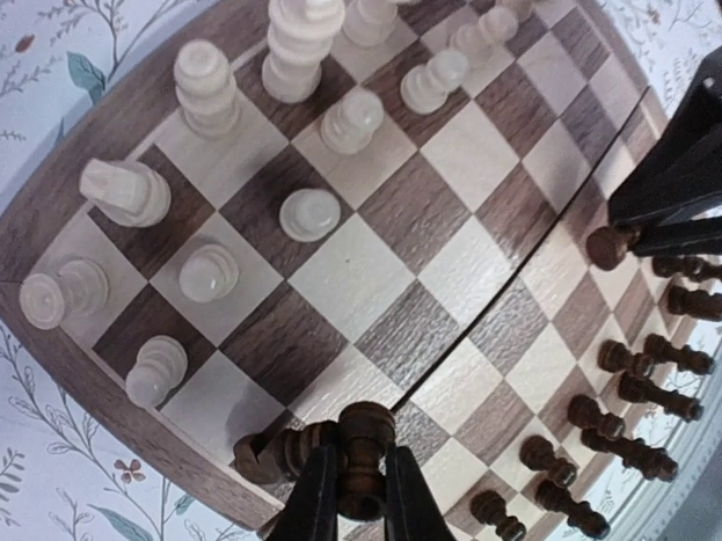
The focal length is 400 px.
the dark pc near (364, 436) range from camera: 9.6 cm
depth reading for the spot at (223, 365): 11.7 cm
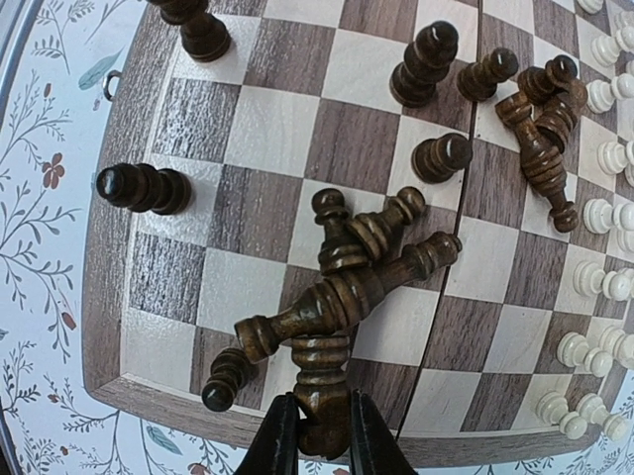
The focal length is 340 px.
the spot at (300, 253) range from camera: 11.8 cm
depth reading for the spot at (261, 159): 11.6 cm
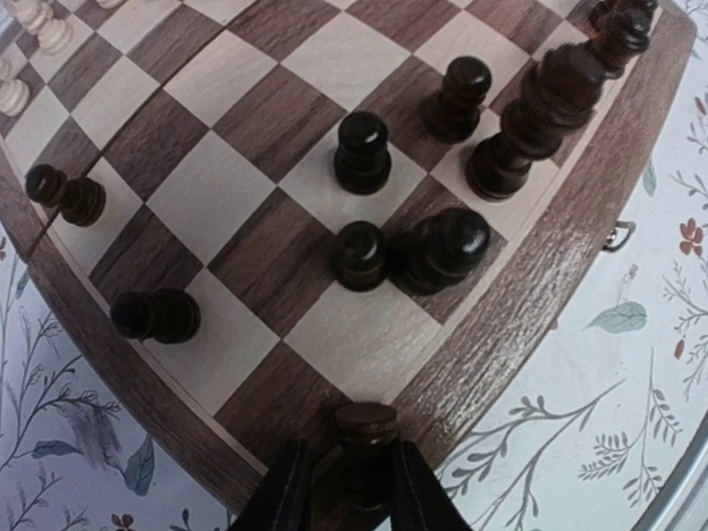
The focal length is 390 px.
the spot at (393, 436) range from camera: 8.5 cm
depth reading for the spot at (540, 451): 11.8 cm
